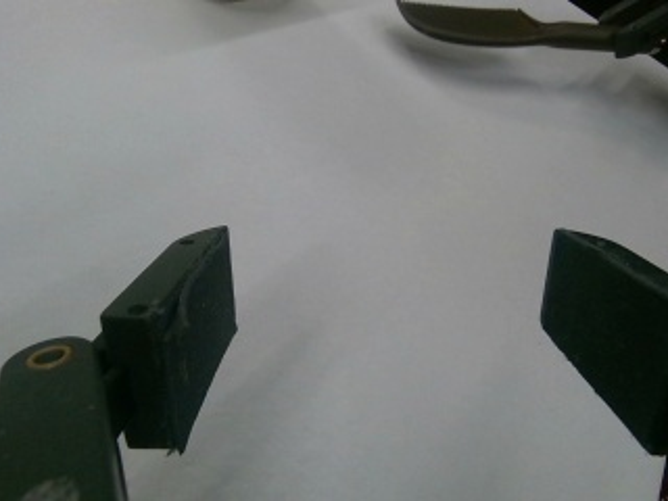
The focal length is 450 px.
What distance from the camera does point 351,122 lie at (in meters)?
0.245

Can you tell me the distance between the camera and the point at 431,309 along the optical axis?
192 millimetres

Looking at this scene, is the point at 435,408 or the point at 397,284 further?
the point at 397,284

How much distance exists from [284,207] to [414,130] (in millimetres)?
105

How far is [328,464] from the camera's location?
144mm

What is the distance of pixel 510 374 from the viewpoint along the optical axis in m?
0.186

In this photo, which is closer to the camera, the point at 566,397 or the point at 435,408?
the point at 435,408

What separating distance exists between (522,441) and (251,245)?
12.9cm

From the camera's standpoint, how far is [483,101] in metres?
0.305

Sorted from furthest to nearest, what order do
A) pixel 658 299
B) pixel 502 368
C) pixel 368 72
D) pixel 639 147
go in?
pixel 639 147
pixel 368 72
pixel 502 368
pixel 658 299

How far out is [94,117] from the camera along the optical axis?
0.190 m

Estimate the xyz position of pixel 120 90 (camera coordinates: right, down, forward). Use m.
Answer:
(-0.096, -0.072, 0.203)

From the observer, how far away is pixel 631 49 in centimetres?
32.6

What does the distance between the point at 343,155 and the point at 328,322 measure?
0.094 m

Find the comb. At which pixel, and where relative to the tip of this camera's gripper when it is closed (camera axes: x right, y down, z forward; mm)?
(483,24), offset (92, -165, 200)

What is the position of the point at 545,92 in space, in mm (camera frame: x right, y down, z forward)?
(163, -121, 342)

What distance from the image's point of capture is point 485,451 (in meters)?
0.163

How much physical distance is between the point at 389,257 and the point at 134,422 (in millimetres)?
142
